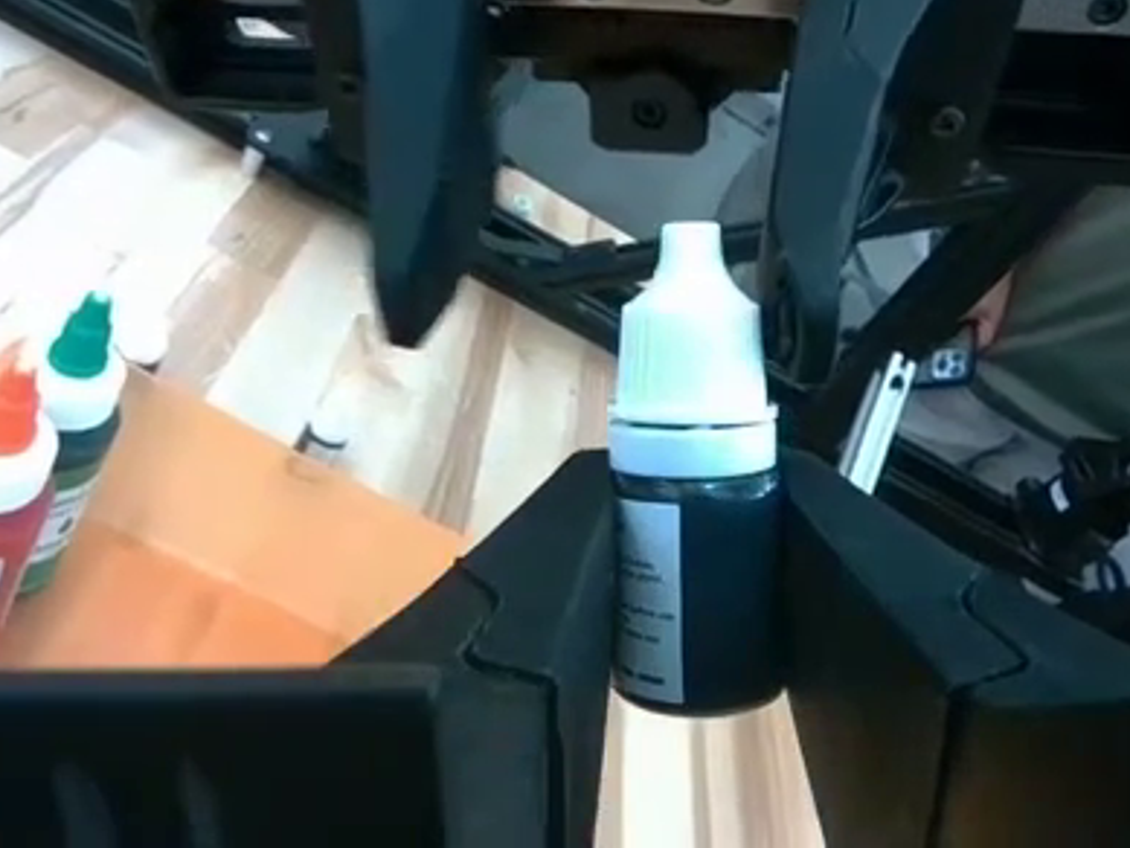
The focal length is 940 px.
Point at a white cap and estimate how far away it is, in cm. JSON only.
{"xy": [695, 373], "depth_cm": 9.4}
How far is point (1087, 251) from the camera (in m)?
0.89
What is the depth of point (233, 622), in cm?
34.2
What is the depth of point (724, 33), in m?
0.16
